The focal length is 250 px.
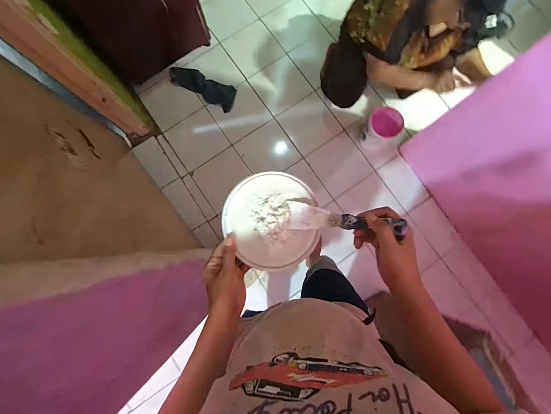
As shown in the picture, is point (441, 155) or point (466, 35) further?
point (441, 155)

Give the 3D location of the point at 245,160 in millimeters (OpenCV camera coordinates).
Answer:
(-177, -281, 1520)

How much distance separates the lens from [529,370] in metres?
1.500

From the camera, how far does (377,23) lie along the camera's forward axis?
1067 mm

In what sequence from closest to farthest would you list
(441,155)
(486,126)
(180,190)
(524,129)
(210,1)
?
(524,129)
(486,126)
(441,155)
(180,190)
(210,1)

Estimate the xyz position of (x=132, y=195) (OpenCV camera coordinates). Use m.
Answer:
(-0.589, -0.047, 1.044)

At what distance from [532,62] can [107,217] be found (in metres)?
1.473

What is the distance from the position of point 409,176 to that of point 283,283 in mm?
937

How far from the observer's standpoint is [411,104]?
1.502 meters

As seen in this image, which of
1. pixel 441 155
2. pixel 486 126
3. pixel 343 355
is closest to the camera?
pixel 343 355

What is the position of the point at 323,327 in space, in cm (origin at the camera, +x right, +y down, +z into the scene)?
(8.3, 20.5, 43.3)

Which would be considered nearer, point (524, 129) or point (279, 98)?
point (524, 129)

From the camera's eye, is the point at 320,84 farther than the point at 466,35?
Yes

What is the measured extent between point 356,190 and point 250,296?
84.8cm

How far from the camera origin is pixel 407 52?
3.613 feet

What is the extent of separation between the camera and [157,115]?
151.7 cm

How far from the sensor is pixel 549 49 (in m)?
0.742

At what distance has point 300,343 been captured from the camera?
387 mm

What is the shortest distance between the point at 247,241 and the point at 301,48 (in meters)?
1.511

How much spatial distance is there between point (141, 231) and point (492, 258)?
1830 millimetres

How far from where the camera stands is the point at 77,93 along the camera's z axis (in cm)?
109.0

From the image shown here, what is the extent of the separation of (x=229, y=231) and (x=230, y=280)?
0.291 feet

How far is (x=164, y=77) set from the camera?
1532 millimetres
